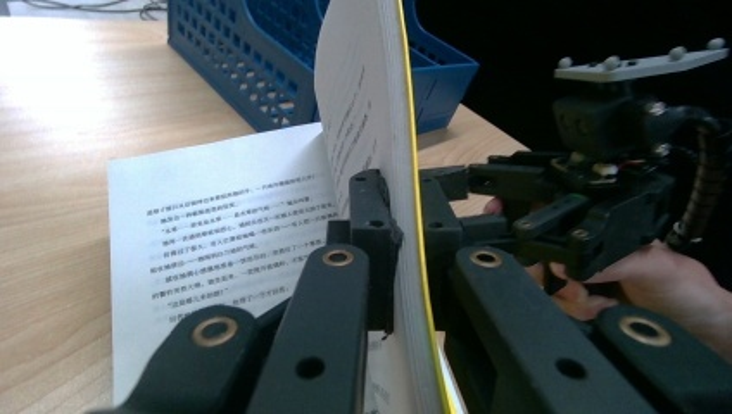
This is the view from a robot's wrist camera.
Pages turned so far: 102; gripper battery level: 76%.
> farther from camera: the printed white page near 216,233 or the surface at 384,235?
The printed white page near 216,233
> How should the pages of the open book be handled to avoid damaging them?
Gently, without creasing or tearing them.
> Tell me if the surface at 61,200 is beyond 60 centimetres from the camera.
Nope
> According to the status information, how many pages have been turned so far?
102 pages.
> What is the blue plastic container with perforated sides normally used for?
Holding and organising items.
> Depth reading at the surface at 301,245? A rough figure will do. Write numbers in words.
Twenty centimetres
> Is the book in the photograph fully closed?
No, it is open.
